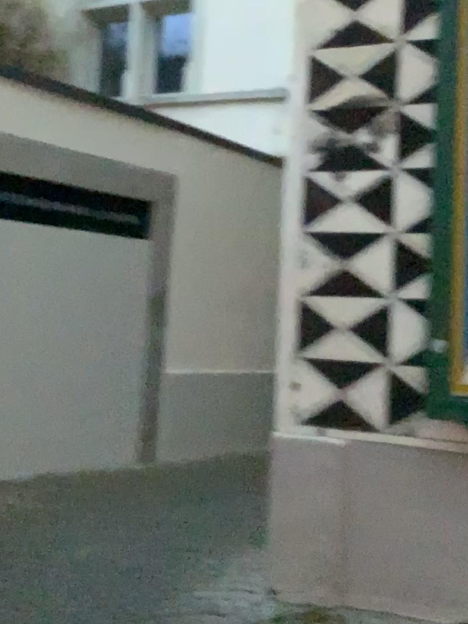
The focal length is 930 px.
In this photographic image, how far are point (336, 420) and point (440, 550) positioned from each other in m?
0.64

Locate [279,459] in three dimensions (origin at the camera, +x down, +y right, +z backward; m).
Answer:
(0.60, 0.19, -3.89)

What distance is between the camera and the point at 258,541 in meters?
4.62

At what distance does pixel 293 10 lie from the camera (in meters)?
4.04

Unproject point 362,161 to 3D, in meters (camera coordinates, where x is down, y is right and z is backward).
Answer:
(-0.63, 0.53, -3.80)

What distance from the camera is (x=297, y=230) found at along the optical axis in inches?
156

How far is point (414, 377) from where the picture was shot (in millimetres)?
3667

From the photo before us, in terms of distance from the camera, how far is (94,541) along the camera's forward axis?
4.48 metres

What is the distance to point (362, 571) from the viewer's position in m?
3.75

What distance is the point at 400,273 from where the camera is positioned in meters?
3.71

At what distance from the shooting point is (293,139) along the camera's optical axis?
157 inches

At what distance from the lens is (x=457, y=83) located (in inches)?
137

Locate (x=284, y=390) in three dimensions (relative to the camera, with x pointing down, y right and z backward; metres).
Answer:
(0.33, 0.21, -3.95)
